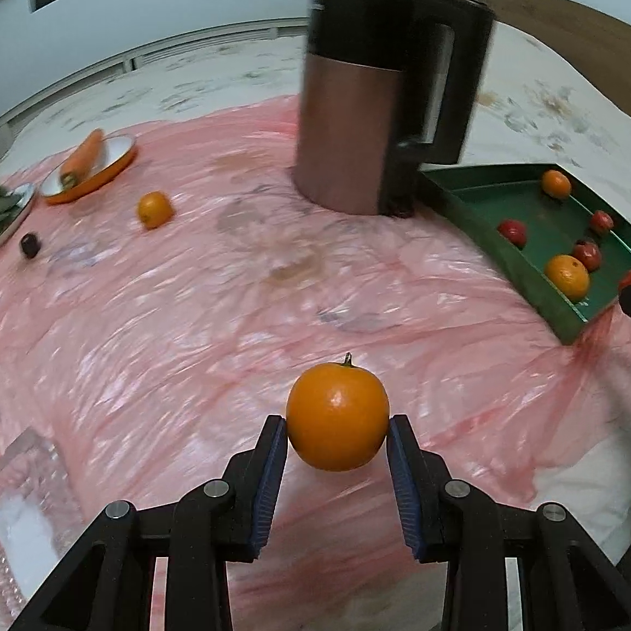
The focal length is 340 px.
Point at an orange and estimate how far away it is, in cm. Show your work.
Pixel: (336, 404)
Endpoints: (318, 364), (356, 467)
Apparent size = √((356 - 318)² + (467 - 364)²) = 110 px
Physical size ≈ 3.8 cm
Distance = focal length × physical size / apparent size = 340 × 3.8 / 110 = 11.7 cm
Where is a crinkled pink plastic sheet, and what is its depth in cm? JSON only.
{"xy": [151, 352], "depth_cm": 20.5}
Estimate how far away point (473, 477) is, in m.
0.17
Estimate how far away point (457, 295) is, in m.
0.24
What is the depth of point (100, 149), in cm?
37.4
